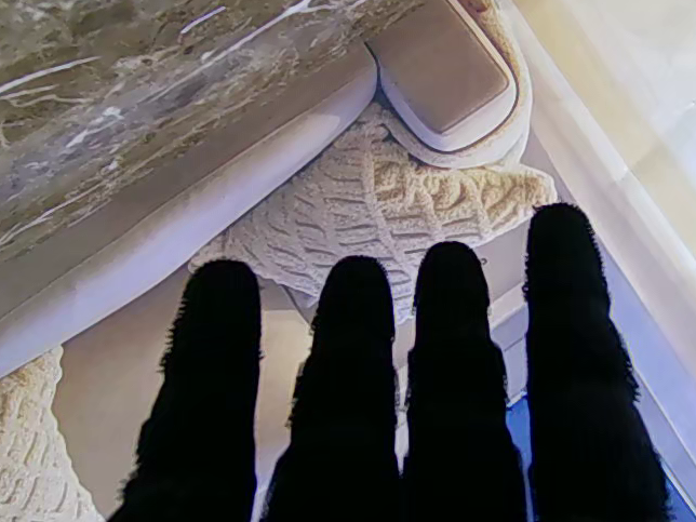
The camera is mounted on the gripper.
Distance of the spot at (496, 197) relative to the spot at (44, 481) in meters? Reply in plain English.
The distance is about 0.433 m.
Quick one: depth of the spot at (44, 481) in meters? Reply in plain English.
The spot at (44, 481) sits about 0.527 m away.
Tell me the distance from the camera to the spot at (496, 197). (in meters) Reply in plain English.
Roughly 0.475 m from the viewpoint.
